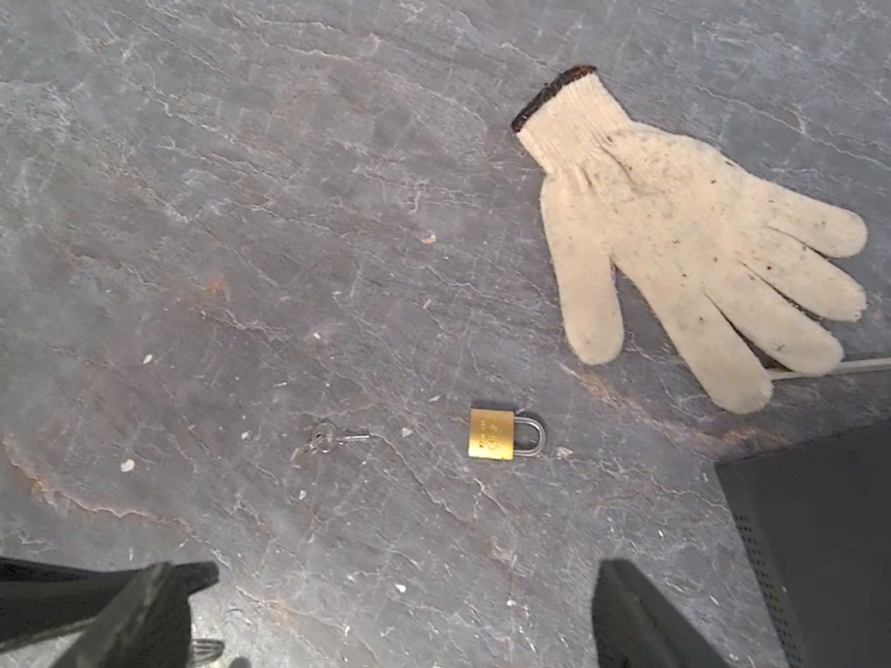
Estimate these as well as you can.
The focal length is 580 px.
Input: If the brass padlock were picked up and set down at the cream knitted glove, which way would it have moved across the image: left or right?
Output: Right
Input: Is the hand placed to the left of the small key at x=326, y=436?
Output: No
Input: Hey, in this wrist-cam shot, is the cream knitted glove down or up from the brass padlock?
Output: Up
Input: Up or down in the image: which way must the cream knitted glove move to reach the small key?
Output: Down
